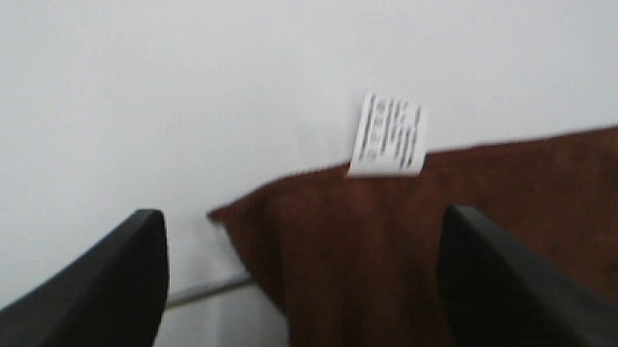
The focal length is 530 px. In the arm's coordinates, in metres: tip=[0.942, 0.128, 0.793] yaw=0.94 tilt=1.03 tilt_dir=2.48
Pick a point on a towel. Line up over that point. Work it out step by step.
Towel: at (339, 248)
Going straight down, the gripper lands at: (288, 327)
Gap right in the image ≈ 0.018 m
Gap up in the image ≈ 0.027 m
Image right, in the arm's axes = (cos(yaw), sin(yaw)) = (cos(0.94), sin(0.94)) = (0.590, 0.808)
Image up, in the arm's axes = (-sin(yaw), cos(yaw)) = (-0.808, 0.590)
Move = gap right × image right + gap up × image up = 0.018 × (0.590, 0.808) + 0.027 × (-0.808, 0.590) = (-0.011, 0.030) m
Goal = tip + move = (0.942, 0.128) + (-0.011, 0.030) = (0.931, 0.158) m
Length of the move = √((-0.011)² + 0.030²) = 0.032 m
Lined up before the move (within 0.02 m)? 0.032 ≥ 0.02, so no
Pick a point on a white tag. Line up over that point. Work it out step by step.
White tag: at (391, 134)
Going straight down, the gripper lands at: (288, 327)
Gap right in the image ≈ 0.038 m
Gap up in the image ≈ 0.066 m
Image right, in the arm's axes = (cos(yaw), sin(yaw)) = (cos(0.94), sin(0.94)) = (0.590, 0.808)
Image up, in the arm's axes = (-sin(yaw), cos(yaw)) = (-0.808, 0.590)
Move = gap right × image right + gap up × image up = 0.038 × (0.590, 0.808) + 0.066 × (-0.808, 0.590) = (-0.031, 0.070) m
Goal = tip + move = (0.942, 0.128) + (-0.031, 0.070) = (0.911, 0.198) m
Length of the move = √((-0.031)² + 0.070²) = 0.077 m
Lined up before the move (within 0.02 m)? 0.077 ≥ 0.02, so no
